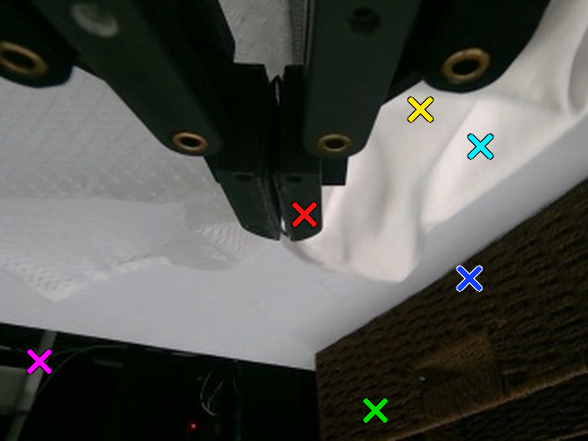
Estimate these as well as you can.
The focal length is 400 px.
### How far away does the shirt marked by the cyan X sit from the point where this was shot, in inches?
I'd estimate 9.4 in.

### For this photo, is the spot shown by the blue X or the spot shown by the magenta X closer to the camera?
The spot shown by the blue X, by the look of it.

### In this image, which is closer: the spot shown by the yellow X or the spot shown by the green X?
The closer one is the spot shown by the yellow X.

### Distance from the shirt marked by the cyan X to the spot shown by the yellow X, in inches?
~2.6 in

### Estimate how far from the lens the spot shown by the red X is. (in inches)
3.9 in.

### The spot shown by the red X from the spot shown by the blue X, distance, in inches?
Best guess: 11.6 in.

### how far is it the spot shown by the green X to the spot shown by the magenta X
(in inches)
roughly 55.1 in

